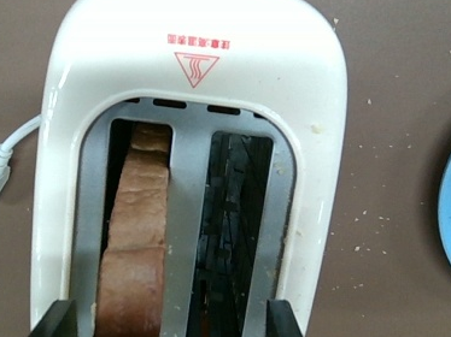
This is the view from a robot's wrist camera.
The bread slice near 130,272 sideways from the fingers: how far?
Best guess: 0.4in to the left.

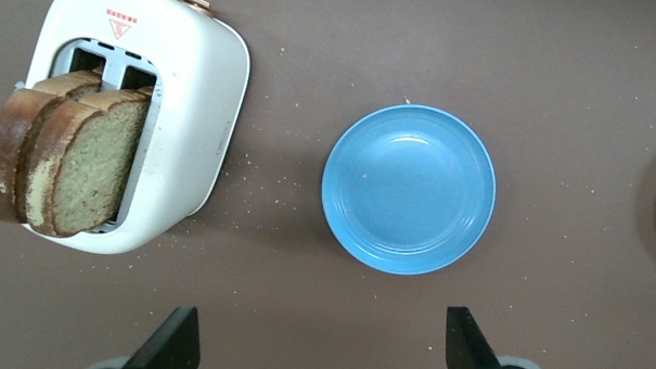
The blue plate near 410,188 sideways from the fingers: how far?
Best guess: 3.2in to the right.

